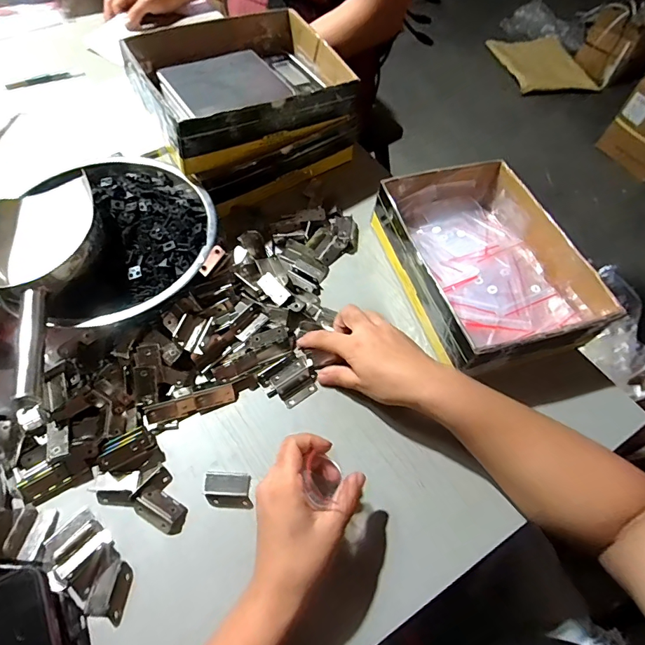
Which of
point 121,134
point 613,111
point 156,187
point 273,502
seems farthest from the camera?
point 613,111

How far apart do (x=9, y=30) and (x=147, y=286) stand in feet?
2.47

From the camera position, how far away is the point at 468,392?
366 mm

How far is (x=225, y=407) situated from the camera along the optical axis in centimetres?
42.5

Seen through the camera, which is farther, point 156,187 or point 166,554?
point 156,187

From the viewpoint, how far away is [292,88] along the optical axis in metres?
0.55

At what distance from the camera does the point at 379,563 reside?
0.36 m

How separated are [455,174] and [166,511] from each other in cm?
50.5

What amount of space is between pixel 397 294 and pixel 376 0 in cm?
45.3

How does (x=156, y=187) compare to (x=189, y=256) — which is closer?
(x=189, y=256)

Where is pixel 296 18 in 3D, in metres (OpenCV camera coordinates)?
(-0.038, -0.419, 0.571)

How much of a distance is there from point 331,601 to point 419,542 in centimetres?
9.3

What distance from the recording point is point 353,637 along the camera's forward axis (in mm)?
333

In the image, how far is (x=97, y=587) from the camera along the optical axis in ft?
1.08

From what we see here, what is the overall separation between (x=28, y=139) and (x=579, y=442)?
0.83 m

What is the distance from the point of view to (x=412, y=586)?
359 millimetres

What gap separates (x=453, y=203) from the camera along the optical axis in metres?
0.56

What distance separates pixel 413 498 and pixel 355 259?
0.972 ft

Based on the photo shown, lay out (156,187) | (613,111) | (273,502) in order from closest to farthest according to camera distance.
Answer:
(273,502) < (156,187) < (613,111)

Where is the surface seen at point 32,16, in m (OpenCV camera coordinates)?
(-0.578, -0.608, 0.792)

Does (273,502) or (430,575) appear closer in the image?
(273,502)

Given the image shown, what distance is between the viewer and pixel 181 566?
348 millimetres

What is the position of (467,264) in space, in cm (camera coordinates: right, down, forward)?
(17.2, -6.9, 50.2)
